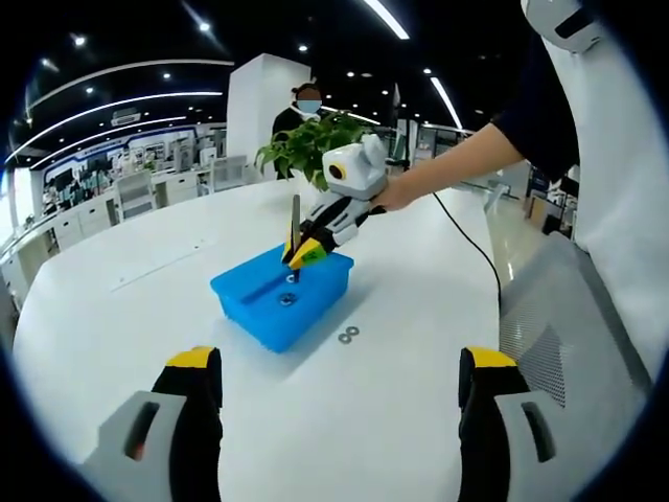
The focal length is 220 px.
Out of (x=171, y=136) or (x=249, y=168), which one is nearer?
(x=249, y=168)

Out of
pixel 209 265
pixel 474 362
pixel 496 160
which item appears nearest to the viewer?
pixel 474 362

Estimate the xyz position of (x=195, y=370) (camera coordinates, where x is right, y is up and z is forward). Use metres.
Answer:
(-0.061, -0.051, 0.070)

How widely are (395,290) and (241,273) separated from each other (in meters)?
0.235

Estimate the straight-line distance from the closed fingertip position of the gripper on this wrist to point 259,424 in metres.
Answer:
0.122

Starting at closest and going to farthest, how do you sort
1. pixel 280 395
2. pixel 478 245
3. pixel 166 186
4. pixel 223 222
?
pixel 280 395, pixel 478 245, pixel 223 222, pixel 166 186

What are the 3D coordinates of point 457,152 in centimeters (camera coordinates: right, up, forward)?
(17.6, 14.7, 26.9)

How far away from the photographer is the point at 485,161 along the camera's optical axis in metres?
0.252

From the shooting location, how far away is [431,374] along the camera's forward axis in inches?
7.75

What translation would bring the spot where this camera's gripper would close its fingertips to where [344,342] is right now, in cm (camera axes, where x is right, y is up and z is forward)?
(0.3, -4.8, 12.7)

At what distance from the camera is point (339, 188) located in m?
0.301

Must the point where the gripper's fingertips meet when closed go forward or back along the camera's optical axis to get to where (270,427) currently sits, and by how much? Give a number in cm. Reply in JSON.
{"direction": "forward", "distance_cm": 2.5}

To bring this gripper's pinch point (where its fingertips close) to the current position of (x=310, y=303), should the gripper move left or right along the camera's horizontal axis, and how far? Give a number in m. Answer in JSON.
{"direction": "left", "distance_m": 0.036}

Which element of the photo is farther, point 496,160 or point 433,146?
point 433,146

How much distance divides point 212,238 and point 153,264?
0.551ft

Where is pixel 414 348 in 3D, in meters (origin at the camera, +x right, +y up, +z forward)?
(0.090, -0.116, 0.234)

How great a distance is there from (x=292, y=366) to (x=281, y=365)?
0.037 feet

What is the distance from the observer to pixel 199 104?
369.1 centimetres

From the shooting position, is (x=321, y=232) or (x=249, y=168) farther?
(x=249, y=168)

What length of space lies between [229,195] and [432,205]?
0.944 metres

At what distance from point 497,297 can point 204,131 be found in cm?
636.4

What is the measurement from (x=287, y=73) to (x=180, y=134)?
135.25 inches

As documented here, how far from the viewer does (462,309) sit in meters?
0.296

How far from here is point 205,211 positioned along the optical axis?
2.275 feet

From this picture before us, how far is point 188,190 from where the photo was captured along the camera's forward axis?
2.092 metres

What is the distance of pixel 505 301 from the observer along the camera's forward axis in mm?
309

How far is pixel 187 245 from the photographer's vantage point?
0.441 m
